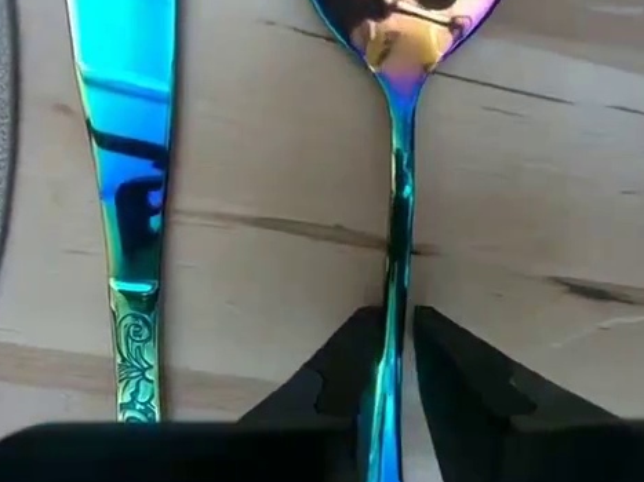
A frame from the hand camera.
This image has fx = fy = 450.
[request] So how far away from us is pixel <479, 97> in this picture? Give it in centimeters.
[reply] 9.1 cm.
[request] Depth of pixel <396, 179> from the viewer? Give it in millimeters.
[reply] 97 mm.
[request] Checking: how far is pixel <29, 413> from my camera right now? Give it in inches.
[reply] 4.7 in.
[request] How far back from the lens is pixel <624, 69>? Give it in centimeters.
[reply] 8.9 cm.
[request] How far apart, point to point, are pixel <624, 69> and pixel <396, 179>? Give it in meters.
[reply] 0.052 m.
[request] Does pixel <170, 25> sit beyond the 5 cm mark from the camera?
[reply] Yes.
